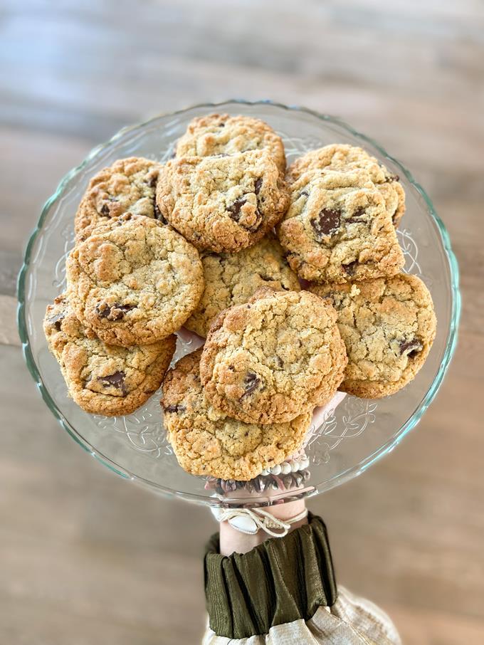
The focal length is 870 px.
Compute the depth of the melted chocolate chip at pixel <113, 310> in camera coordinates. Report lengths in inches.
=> Roughly 22.1 in
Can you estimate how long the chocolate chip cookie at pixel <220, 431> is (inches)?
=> Roughly 3.5 in
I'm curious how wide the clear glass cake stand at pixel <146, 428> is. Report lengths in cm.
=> Roughly 28.8 cm
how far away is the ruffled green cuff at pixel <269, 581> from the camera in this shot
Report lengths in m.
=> Roughly 0.634 m
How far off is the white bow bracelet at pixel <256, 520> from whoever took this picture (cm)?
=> Roughly 62.9 cm
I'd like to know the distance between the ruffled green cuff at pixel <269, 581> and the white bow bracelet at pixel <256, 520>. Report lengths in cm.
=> Roughly 4.7 cm
